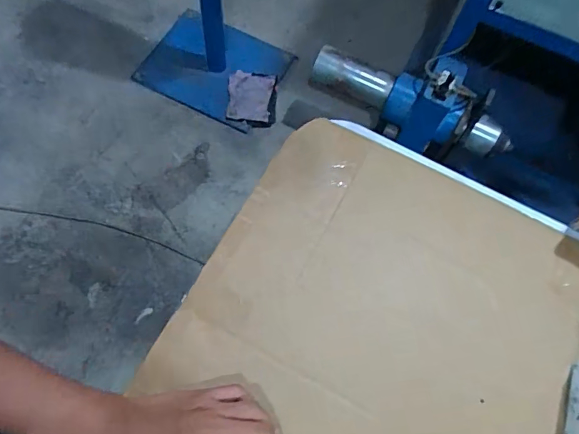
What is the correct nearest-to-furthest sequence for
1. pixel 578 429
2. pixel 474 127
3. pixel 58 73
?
1. pixel 578 429
2. pixel 474 127
3. pixel 58 73

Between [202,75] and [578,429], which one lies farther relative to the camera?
[202,75]

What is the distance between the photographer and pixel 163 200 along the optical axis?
133.3 centimetres

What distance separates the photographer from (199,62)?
1.535 metres

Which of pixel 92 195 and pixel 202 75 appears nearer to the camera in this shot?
pixel 92 195

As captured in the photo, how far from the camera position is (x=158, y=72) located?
1.520m

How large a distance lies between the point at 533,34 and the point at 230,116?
0.902 m

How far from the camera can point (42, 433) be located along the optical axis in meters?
0.377

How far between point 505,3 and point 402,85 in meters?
0.304

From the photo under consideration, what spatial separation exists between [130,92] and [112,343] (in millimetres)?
826

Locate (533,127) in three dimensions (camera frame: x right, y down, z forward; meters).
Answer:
(0.803, -0.293, 1.435)

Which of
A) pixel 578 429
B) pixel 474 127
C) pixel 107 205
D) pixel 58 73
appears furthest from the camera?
pixel 58 73

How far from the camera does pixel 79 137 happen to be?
1.395 metres

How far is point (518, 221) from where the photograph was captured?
0.562 metres

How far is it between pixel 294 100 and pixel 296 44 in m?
0.571

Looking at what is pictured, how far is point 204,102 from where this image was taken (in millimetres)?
1477

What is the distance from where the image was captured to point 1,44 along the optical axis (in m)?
1.474

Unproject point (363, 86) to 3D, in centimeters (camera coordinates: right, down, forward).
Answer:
(21.3, -37.4, 125.2)

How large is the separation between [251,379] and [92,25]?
156.6 centimetres

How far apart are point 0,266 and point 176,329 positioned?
99.6 cm

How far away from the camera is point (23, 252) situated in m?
1.234

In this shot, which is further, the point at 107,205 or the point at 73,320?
the point at 107,205

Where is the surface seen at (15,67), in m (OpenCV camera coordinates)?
(-0.903, -0.491, 1.437)
